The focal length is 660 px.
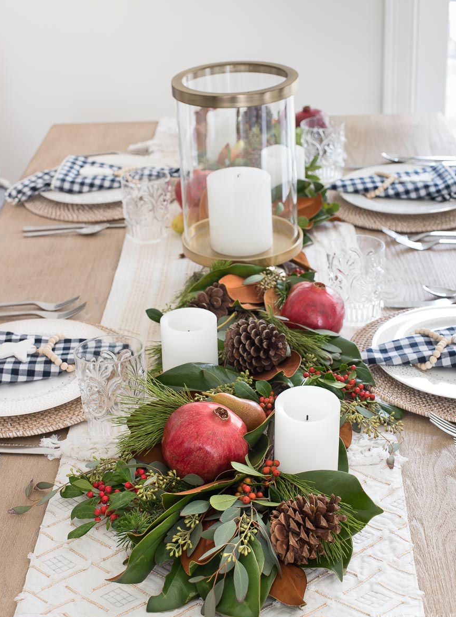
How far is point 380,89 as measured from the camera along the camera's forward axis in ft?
8.93

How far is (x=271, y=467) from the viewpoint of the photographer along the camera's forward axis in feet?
2.07

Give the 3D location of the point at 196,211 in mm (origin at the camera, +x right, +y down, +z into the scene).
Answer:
(-55, -169, 1147)

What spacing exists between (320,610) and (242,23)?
2468 millimetres

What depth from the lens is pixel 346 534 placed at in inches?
23.2

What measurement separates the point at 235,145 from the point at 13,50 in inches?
77.7

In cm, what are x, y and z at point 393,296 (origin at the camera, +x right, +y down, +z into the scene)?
(27, -2, 108)

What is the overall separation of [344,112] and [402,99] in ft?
0.80

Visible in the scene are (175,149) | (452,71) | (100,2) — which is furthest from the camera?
(452,71)

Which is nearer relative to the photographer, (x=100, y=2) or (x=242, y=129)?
(x=242, y=129)

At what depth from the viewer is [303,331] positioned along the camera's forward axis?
87cm

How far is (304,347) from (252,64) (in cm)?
55

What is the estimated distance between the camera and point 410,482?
0.71 meters

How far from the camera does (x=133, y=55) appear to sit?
271 centimetres

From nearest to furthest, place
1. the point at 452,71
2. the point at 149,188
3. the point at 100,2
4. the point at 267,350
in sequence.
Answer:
the point at 267,350
the point at 149,188
the point at 100,2
the point at 452,71

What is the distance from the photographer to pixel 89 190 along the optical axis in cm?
150

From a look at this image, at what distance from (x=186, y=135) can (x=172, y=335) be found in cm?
46

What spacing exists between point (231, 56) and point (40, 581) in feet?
8.08

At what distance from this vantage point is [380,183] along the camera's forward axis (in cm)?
140

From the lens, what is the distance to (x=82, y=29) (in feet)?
8.72

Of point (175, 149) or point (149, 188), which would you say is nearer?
point (149, 188)

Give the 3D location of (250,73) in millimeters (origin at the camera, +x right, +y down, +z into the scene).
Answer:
(38, -401, 1122)

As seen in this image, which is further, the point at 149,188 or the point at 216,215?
the point at 149,188
